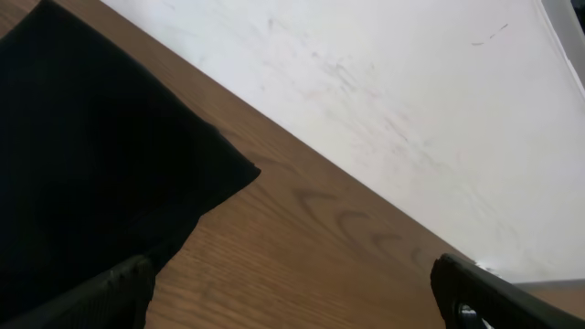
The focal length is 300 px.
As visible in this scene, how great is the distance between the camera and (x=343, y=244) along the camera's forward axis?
1.677 ft

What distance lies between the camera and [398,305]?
55.4 centimetres

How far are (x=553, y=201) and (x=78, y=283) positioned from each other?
2.475 feet

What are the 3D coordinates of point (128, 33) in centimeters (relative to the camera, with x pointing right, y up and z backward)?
(-21.5, 17.0, -37.9)

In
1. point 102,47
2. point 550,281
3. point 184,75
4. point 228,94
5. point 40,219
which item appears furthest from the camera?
point 550,281

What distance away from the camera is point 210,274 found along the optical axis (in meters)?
0.34

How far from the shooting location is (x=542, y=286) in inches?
35.90

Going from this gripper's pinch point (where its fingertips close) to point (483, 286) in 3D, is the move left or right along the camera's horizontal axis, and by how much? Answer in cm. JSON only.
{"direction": "right", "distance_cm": 4.7}

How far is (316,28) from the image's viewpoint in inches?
14.26

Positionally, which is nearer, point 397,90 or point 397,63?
point 397,63

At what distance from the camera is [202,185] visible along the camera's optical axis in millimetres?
269

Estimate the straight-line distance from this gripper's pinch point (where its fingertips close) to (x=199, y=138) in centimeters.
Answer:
20.5

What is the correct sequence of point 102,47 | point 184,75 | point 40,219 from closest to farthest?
point 40,219 → point 102,47 → point 184,75

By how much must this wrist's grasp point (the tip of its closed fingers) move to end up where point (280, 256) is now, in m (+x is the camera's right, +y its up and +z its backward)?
(-0.020, -0.094, -0.320)

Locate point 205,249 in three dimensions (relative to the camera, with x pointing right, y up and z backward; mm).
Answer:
(-105, -99, -347)

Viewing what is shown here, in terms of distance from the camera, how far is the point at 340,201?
1.791ft

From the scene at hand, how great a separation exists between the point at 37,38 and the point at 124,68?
58 millimetres

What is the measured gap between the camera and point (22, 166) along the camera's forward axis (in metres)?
0.21

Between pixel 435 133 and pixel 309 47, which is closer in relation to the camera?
pixel 309 47

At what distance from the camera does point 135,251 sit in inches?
9.16

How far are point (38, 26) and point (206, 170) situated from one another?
165mm

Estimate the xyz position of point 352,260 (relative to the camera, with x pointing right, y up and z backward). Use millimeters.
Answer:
(99, -165, -512)

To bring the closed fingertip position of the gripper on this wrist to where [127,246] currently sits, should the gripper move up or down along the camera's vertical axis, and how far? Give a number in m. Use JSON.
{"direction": "down", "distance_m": 0.030}

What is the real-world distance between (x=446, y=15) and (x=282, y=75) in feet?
0.70

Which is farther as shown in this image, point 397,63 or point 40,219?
point 397,63

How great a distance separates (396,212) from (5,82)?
0.65 metres

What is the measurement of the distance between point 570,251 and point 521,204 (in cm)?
29.2
